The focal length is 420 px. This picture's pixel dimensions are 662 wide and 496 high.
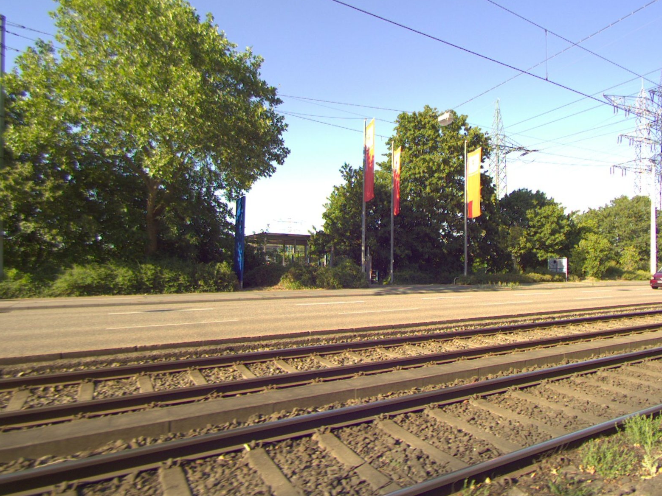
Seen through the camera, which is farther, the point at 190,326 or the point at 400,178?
the point at 400,178

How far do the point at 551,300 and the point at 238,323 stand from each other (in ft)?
40.1

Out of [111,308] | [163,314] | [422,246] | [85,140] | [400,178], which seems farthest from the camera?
[400,178]

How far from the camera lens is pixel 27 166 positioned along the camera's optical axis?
707 inches

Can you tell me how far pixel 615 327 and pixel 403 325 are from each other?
191 inches

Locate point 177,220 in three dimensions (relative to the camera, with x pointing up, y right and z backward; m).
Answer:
(1.30, -7.70, -21.54)

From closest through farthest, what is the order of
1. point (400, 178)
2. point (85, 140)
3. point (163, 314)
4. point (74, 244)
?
point (163, 314) → point (85, 140) → point (74, 244) → point (400, 178)

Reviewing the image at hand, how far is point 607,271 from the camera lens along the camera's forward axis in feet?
129

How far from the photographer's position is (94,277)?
18.5m

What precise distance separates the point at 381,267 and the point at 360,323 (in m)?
24.6

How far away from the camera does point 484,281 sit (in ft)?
80.5

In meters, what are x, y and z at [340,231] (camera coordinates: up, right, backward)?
(1.22, 0.80, -32.94)

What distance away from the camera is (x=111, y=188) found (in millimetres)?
23650

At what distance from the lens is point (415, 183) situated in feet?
111

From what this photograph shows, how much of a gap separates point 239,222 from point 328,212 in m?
14.9

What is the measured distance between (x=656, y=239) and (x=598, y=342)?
5286cm

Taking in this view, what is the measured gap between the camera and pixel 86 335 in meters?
9.06

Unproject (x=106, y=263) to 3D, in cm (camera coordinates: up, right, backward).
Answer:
(-70, -1027, -1983)

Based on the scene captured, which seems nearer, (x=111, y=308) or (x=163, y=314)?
(x=163, y=314)

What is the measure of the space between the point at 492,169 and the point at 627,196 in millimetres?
18338

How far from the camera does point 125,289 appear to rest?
1901 centimetres

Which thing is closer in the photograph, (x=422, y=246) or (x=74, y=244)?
(x=74, y=244)

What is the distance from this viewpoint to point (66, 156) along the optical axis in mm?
20358
